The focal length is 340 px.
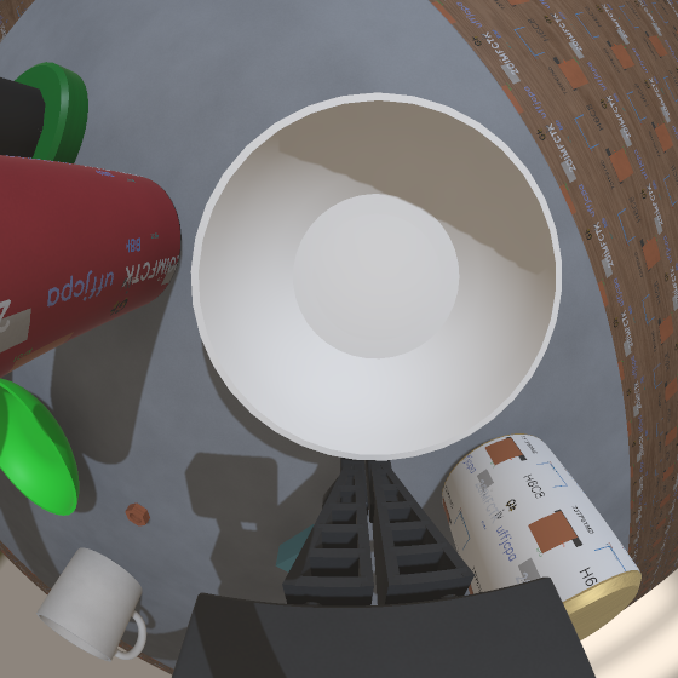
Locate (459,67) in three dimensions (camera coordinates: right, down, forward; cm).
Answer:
(5.5, -12.5, 11.2)

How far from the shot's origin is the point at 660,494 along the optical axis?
120.6 cm

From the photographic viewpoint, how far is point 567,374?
6.23 inches

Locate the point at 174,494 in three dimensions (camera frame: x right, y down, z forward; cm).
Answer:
(-11.0, 10.4, 19.0)

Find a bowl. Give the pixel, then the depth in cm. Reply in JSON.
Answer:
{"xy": [377, 276], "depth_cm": 14.1}

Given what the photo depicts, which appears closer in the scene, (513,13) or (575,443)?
(575,443)

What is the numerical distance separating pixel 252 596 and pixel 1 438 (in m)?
0.26

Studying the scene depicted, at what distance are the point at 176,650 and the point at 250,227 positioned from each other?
60.2 cm

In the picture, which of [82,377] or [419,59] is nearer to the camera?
[419,59]

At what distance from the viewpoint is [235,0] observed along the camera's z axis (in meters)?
0.10

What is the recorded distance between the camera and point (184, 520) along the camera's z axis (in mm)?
198

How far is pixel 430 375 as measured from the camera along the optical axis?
0.14m

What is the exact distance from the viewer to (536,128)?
2.376 feet

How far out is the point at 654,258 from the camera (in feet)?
2.68

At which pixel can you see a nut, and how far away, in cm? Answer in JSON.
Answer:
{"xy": [139, 511], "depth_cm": 19.1}

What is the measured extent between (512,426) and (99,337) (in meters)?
0.24

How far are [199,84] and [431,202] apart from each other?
0.400 ft

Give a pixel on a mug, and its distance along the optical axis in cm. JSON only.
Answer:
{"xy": [95, 605], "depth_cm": 17.8}

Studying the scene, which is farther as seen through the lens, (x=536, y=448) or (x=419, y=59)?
(x=536, y=448)

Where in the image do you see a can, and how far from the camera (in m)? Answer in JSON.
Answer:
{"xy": [536, 530], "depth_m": 0.104}

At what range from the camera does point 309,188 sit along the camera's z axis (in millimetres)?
122
